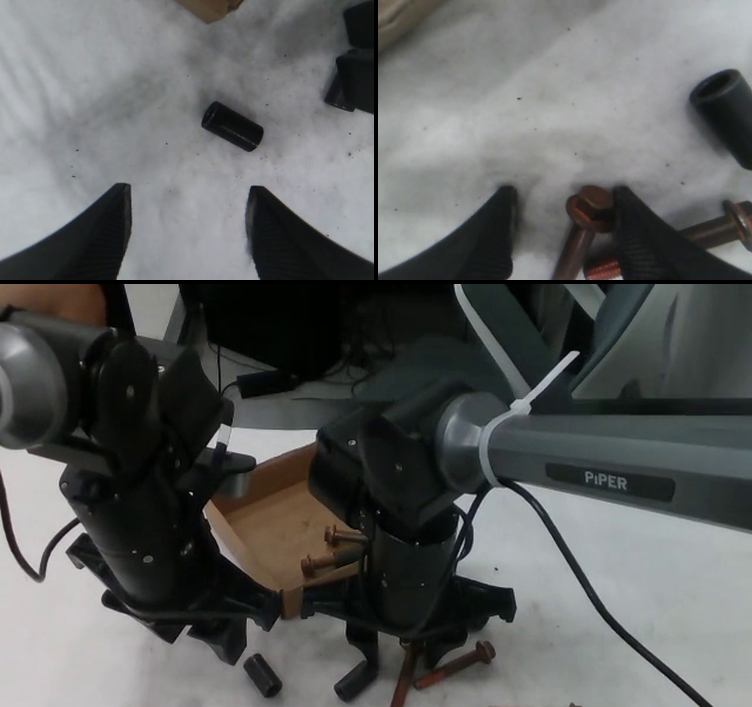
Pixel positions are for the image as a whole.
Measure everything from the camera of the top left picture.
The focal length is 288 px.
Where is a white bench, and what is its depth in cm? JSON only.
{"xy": [87, 105], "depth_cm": 16.3}
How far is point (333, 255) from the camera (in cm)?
7.1
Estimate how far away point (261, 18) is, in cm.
16.3
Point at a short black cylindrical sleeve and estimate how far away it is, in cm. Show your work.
Location: (232, 126)
Endpoints: (205, 112), (260, 141)
Size in pixels = sqrt((260 - 205)^2 + (141 - 112)^2) = 62 px
Physical size: about 3.6 cm
Distance from the camera = focal length * physical size / size in pixels = 288 * 3.6 / 62 = 16.7 cm
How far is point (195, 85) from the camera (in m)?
0.168
